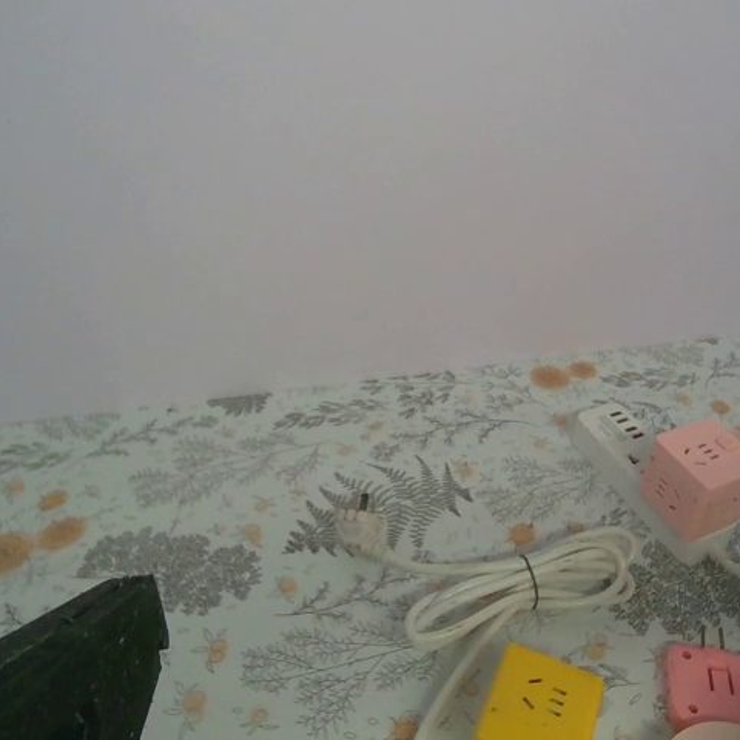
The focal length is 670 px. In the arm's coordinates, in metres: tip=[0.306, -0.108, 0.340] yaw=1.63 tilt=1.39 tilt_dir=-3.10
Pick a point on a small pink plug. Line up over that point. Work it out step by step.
Small pink plug: pixel (720, 682)
Where the gripper would land: below the picture
Gap right in the picture ≈ 0.187 m
Gap up in the picture ≈ 0.171 m
Picture right, in the arm's axes = (cos(yaw), sin(yaw)) = (cos(1.63), sin(1.63)) = (-0.059, 0.998)
Picture up, in the arm's axes = (-sin(yaw), cos(yaw)) = (-0.998, -0.059)
Move = gap right · picture right + gap up · picture up = 0.187 · (-0.059, 0.998) + 0.171 · (-0.998, -0.059) = (-0.182, 0.177) m
Goal = tip + move = (0.306, -0.108) + (-0.182, 0.177) = (0.124, 0.069) m
Length of the move = √((-0.182)² + 0.177²) = 0.254 m
Lined up already (within 0.02 m)? 0.254 ≥ 0.02, so no
